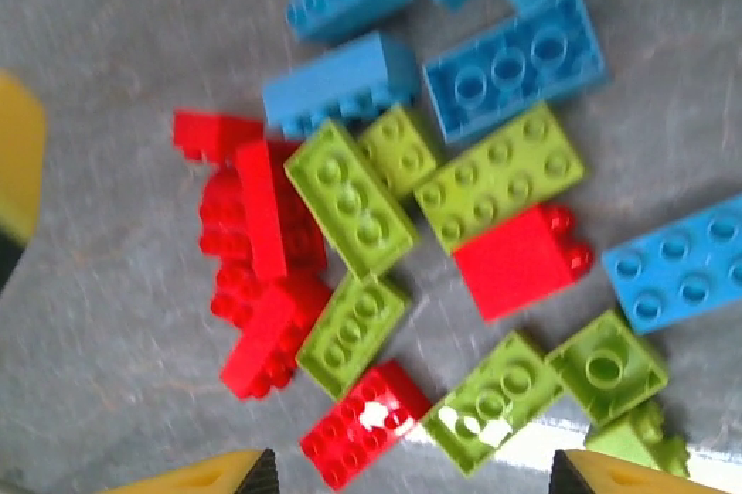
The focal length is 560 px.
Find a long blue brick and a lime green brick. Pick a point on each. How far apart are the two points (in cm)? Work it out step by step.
Long blue brick: pixel (368, 75), depth ≈ 22.3 cm
Lime green brick: pixel (526, 163), depth ≈ 21.0 cm
Gap across the image ≈ 7.1 cm
Depth gap = 22.3 - 21.0 = 1.3 cm
Straight-line distance = √(gap across the image² + depth gap²) = √(7.1² + 1.3²) = 7.2 cm
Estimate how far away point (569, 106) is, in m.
0.219
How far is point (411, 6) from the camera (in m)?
0.245
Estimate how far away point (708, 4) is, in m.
0.195
